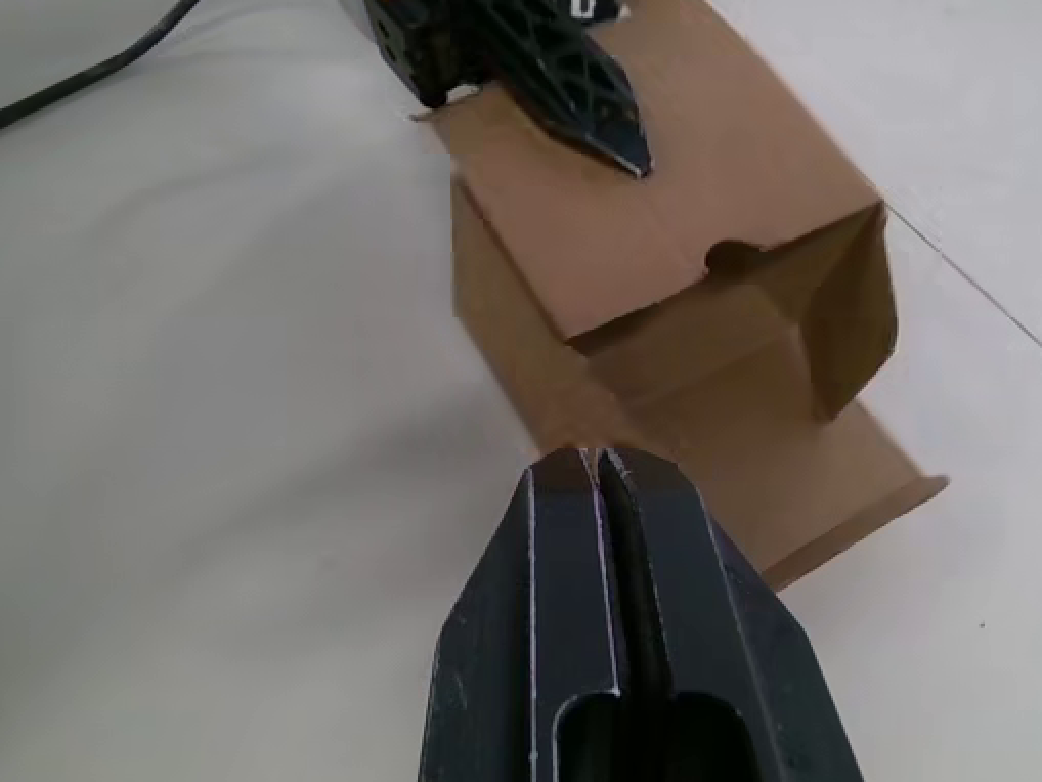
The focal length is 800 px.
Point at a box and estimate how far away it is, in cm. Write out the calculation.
Location: (645, 349)
Endpoints: (522, 416), (865, 182)
Size in the image = √((865 - 522)² + (416 - 182)²) = 415 px
Real size ≈ 11.9 cm
Depth = focal length × real size / size in the image = 800 × 11.9 / 415 = 22.9 cm
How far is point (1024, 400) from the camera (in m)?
0.274
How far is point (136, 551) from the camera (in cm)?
21.7
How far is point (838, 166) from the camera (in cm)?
22.5
